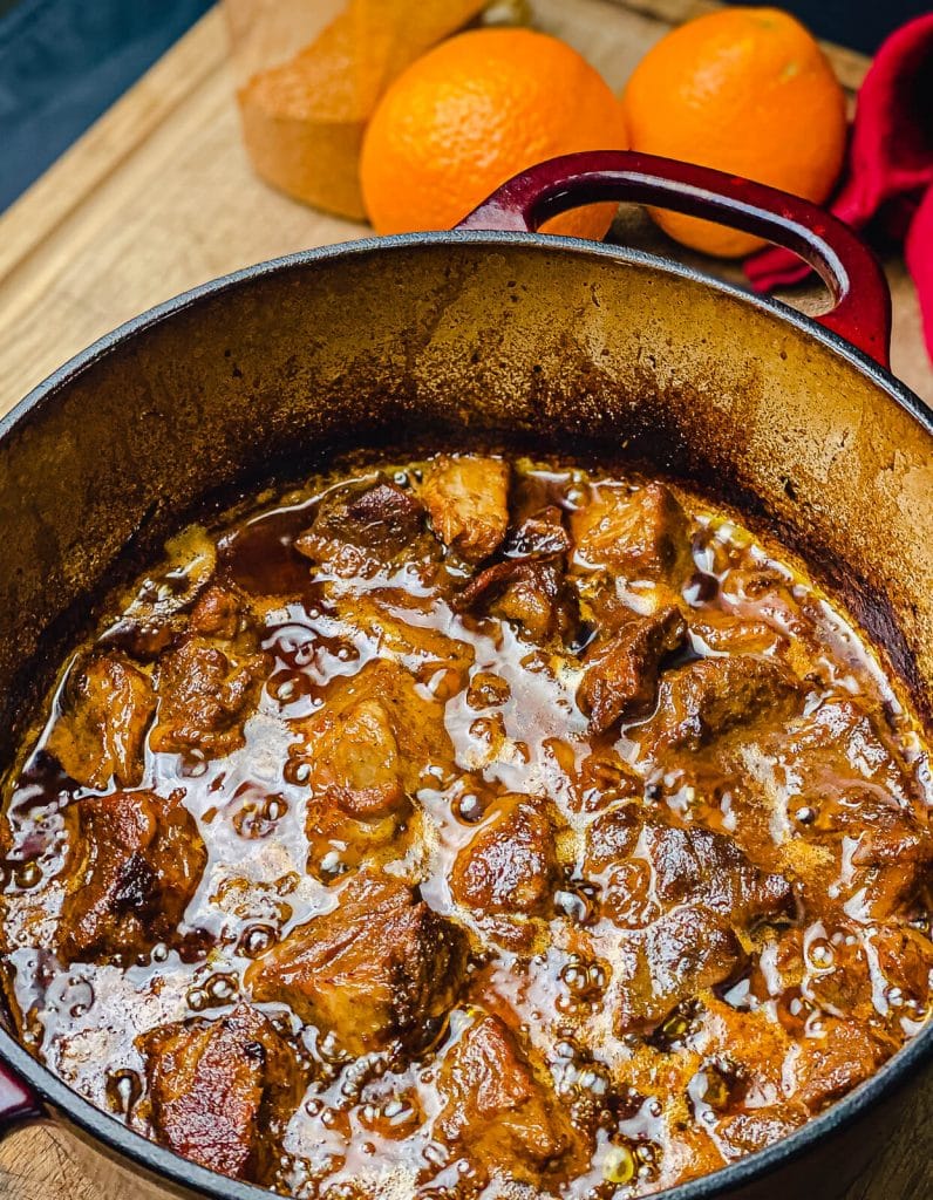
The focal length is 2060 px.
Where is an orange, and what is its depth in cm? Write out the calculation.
Location: (483, 130)
Edges: (360, 176), (605, 84)
Apparent size = √((605 - 360)² + (176 - 84)²) = 262 px
Physical size ≈ 7.8 cm
Depth = focal length × physical size / apparent size = 2060 × 7.8 / 262 = 61.3 cm
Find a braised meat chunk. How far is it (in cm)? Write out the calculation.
Location: (369, 967)
Edges: (249, 984), (464, 953)
Apparent size = √((464 - 249)² + (984 - 953)²) = 217 px
Physical size ≈ 5.2 cm
Depth = focal length × physical size / apparent size = 2060 × 5.2 / 217 = 49.4 cm
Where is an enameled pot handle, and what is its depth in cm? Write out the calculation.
Location: (709, 204)
Edges: (516, 176), (886, 284)
Apparent size = √((886 - 516)² + (284 - 176)²) = 385 px
Physical size ≈ 10.0 cm
Depth = focal length × physical size / apparent size = 2060 × 10.0 / 385 = 53.5 cm
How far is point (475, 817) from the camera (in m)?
0.519
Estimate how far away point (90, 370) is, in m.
0.529
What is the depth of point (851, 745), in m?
0.537
